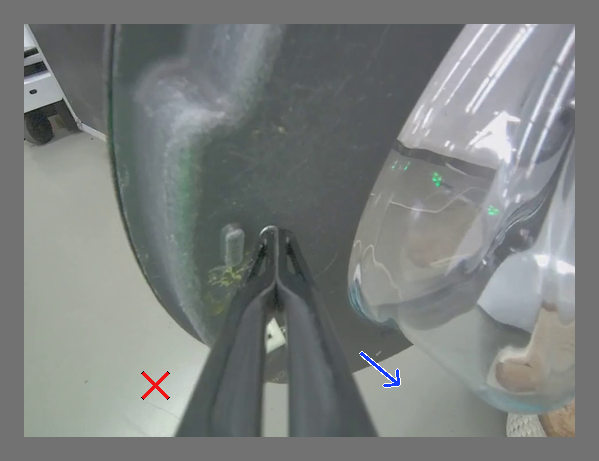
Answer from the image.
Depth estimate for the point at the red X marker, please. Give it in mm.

The picture puts the point at the red X marker at a depth of 529 mm.

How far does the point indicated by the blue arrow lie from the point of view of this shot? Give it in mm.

The point indicated by the blue arrow is at a depth of 550 mm.

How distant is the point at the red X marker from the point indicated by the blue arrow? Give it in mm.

The distance of the point indicated by the blue arrow from the point at the red X marker is about 469 mm.

